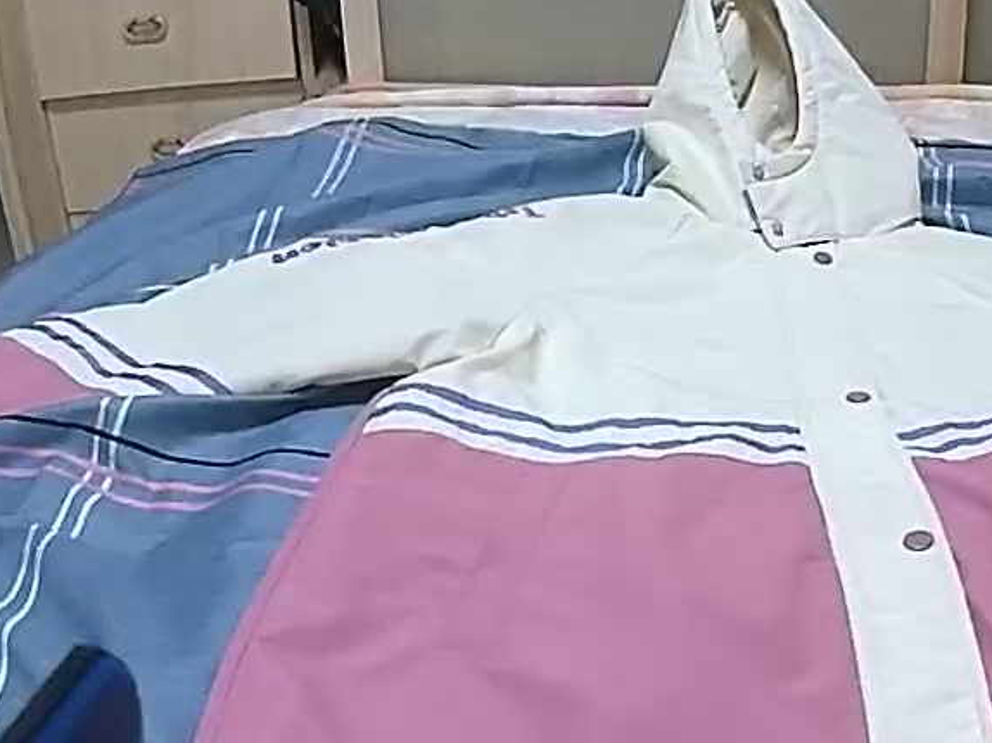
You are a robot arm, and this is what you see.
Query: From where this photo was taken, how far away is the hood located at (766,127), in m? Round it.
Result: Its depth is about 0.88 metres.
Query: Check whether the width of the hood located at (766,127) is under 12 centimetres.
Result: No.
